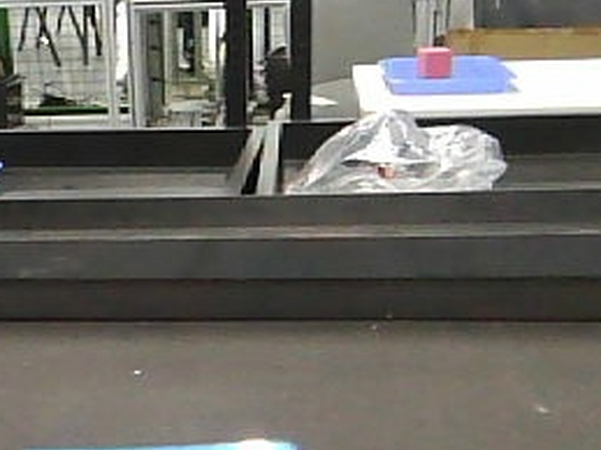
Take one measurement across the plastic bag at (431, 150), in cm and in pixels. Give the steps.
True span ≈ 26.1 cm
Endpoints: (313, 154), (498, 149)
Span in pixels = √((498 - 313)² + (154 - 149)²) = 185 px
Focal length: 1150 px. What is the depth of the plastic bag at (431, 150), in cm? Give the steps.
Distance = focal length · true span / span in pixels = 1150 · 26.1 / 185 = 162.2 cm
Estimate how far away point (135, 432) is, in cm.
80.5
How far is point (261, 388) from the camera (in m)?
0.865
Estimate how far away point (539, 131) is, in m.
1.801
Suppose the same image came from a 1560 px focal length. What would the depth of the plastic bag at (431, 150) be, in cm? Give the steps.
Distance = focal length · true span / span in pixels = 1560 · 26.1 / 185 = 220.1 cm
